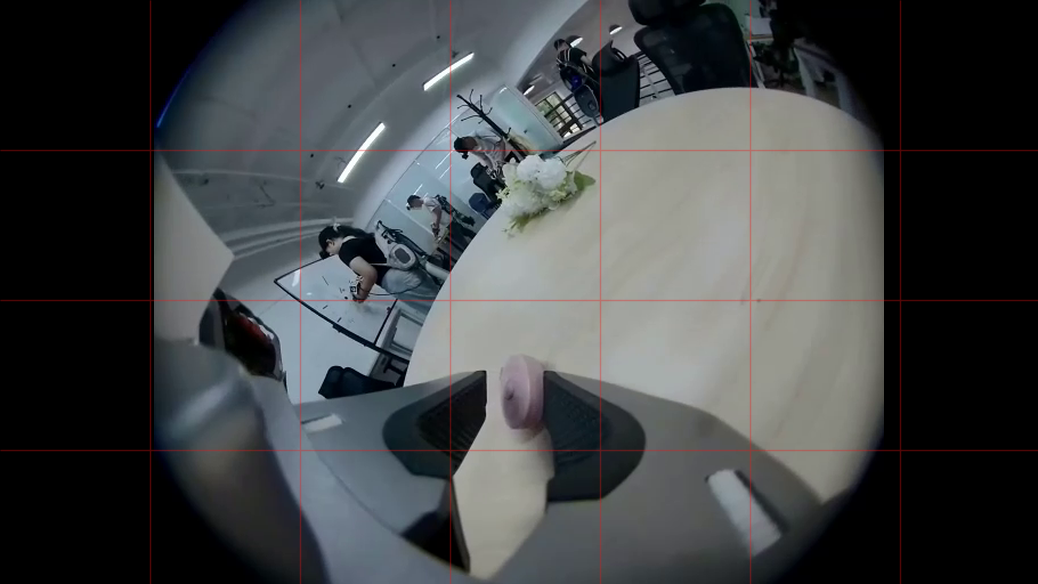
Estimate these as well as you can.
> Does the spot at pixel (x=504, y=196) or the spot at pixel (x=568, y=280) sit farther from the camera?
the spot at pixel (x=504, y=196)
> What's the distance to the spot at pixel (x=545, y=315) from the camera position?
about 15.8 cm
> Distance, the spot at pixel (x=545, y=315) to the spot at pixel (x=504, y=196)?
about 25.6 cm
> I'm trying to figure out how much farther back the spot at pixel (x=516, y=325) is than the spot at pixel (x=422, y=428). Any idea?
about 13.1 cm
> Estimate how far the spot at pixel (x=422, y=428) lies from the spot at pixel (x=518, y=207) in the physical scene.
about 31.9 cm
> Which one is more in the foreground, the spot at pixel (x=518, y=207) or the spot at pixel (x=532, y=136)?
the spot at pixel (x=518, y=207)
